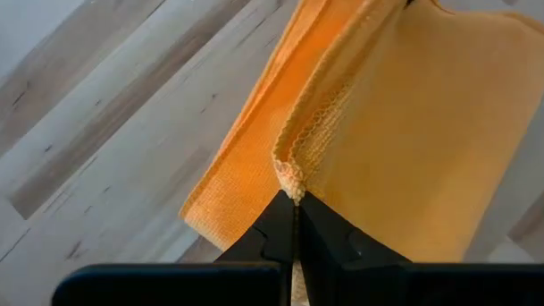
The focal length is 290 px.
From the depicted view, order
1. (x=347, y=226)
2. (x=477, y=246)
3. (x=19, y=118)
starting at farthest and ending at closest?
(x=19, y=118)
(x=477, y=246)
(x=347, y=226)

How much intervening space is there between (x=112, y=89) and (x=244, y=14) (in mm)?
101

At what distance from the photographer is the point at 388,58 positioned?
18.0 cm

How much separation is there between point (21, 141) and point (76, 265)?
0.295 feet

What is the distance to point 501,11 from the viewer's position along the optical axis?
18.7 centimetres

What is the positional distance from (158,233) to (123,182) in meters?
0.039

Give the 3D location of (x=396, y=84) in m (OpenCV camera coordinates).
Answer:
(0.077, -0.042, 0.178)

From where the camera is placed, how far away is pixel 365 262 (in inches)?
2.26

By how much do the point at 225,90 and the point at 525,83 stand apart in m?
0.187

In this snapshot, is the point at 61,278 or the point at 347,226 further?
the point at 61,278

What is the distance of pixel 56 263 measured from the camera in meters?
0.178

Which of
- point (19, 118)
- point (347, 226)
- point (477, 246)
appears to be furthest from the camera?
point (19, 118)

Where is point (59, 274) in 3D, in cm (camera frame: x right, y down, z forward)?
(-13.2, 7.5, 17.7)

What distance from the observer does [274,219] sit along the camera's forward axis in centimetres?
7.9

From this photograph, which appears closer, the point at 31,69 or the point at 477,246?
the point at 477,246

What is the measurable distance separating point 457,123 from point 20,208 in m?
0.281

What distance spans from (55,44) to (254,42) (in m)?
0.138

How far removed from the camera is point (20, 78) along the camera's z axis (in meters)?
0.196

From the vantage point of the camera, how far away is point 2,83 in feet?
0.642

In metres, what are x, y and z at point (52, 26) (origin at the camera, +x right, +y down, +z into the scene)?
(-0.153, -0.088, 0.200)

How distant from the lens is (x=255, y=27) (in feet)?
0.633

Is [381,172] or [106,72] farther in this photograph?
[106,72]

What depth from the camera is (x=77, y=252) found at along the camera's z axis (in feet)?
0.586
